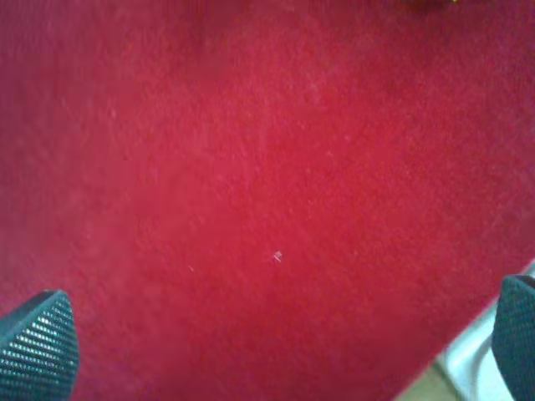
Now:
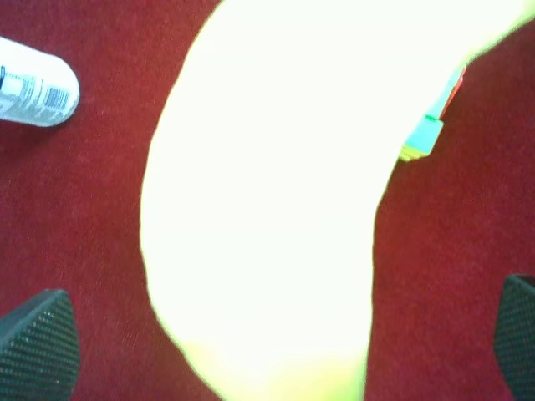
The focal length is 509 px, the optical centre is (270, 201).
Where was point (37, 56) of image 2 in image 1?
out of view
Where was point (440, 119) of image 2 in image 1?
out of view
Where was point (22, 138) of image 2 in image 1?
out of view
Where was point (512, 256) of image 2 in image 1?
[507, 103]
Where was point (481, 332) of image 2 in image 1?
[456, 156]
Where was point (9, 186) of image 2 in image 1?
out of view
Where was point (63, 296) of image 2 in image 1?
on the gripper
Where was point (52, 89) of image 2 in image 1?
out of view
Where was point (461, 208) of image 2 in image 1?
[482, 51]
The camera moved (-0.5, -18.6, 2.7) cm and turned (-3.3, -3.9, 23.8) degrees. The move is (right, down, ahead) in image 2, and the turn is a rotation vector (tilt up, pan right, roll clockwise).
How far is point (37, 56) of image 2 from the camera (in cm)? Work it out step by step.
In image 1: out of view, so can't triangulate
Depth by eye ~ 32.9 cm
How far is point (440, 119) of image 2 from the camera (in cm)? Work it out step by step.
In image 1: out of view, so can't triangulate
Depth by eye ~ 31.7 cm
